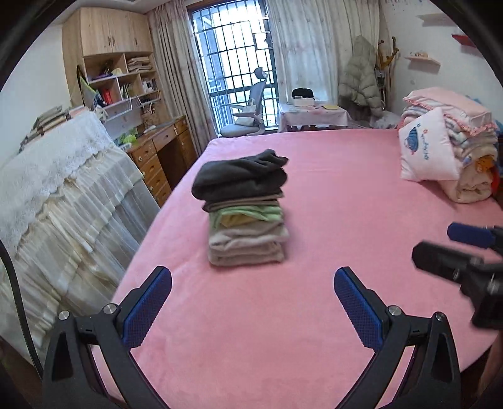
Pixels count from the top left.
Quick check: width of the dark grey garment seen at <259, 175>? Tell me briefly. The dark grey garment seen at <259, 175>: about 92 mm.
Sanity check: how long is the dark grey garment seen at <259, 175> really? Tell me briefly. 211 mm, roughly.
Could you work out the distance between the dark grey garment seen at <259, 175> and the pink fleece blanket seen at <264, 337>? Tell me briefly. ~380 mm
